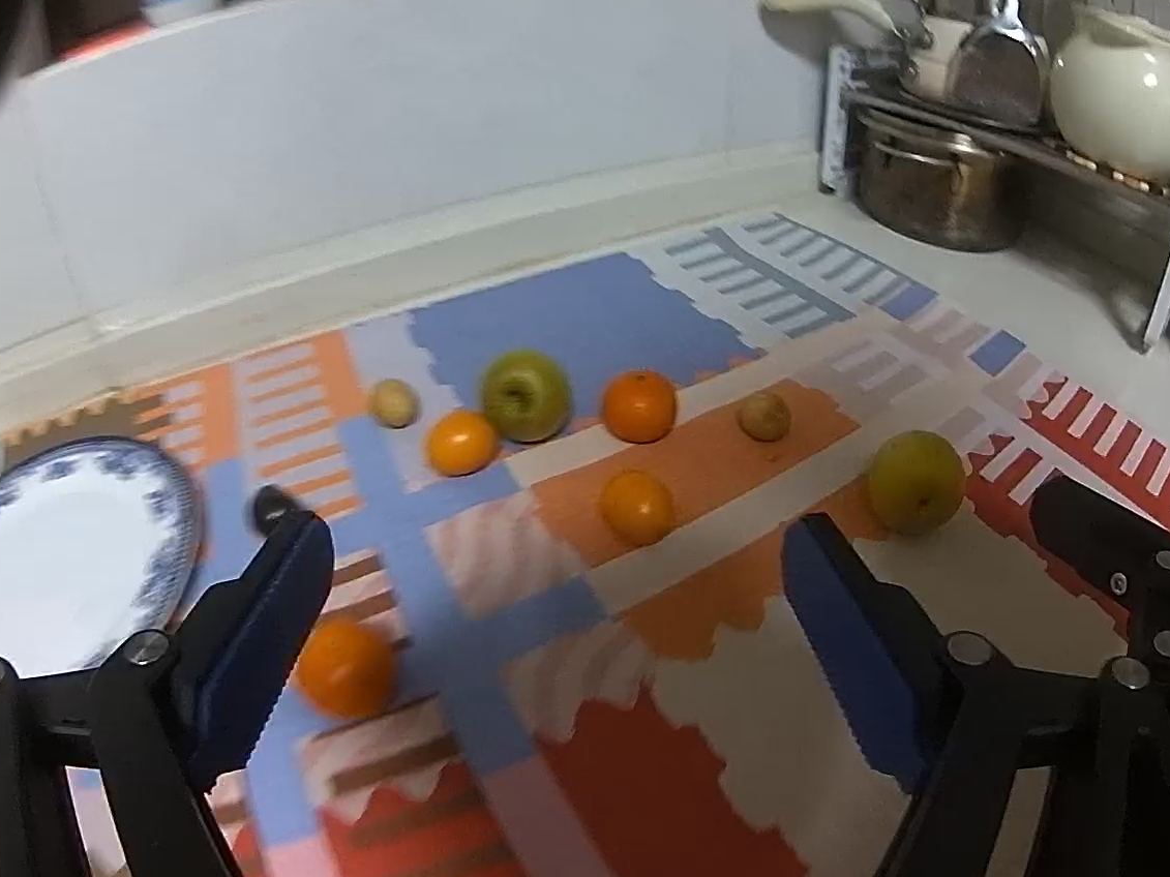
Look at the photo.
> How wide is the green apple at pixel [526, 388] where the fingers would close on it?
4.6 centimeters
